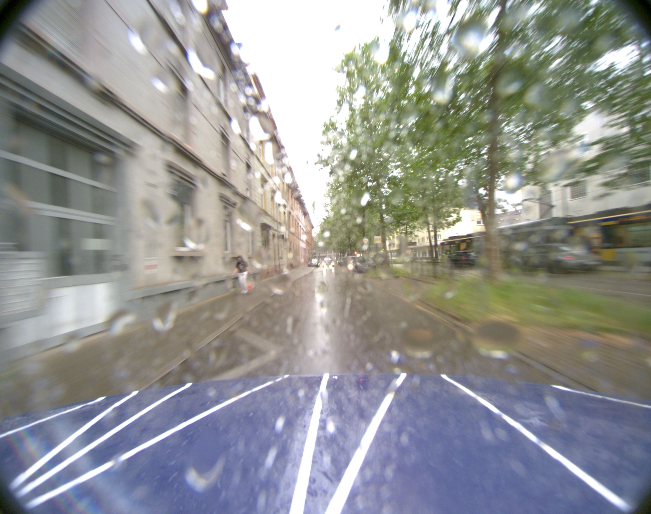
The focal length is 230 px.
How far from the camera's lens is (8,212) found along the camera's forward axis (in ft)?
10.6

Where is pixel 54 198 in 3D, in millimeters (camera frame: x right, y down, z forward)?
(-5656, -1260, 4749)

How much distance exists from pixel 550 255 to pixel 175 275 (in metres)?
16.3

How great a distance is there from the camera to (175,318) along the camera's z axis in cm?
611

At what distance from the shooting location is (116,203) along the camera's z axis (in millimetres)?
4716

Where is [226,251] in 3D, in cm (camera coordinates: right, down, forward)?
(-461, -38, 1047)

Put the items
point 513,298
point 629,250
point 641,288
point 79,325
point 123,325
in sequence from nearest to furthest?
point 79,325 → point 123,325 → point 513,298 → point 641,288 → point 629,250

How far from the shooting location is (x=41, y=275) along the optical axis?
3.55 metres

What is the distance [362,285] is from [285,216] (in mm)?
15600

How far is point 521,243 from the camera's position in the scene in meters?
17.8

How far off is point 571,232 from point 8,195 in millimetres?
22527

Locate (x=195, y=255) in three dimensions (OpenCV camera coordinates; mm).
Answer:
(-4284, -142, 7440)

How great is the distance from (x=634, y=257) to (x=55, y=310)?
2105cm

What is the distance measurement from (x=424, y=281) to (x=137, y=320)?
34.4 feet

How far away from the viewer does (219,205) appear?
9.34 metres

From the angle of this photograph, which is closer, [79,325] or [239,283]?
[79,325]

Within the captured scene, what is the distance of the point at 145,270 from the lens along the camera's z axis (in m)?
5.40

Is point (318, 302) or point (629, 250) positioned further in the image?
point (629, 250)

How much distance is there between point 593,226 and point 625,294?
1007cm

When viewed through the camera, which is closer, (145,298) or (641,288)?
(145,298)

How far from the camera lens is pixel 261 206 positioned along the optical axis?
1539 centimetres

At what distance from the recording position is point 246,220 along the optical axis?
1242cm

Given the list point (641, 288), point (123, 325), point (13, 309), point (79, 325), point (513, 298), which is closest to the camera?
point (13, 309)
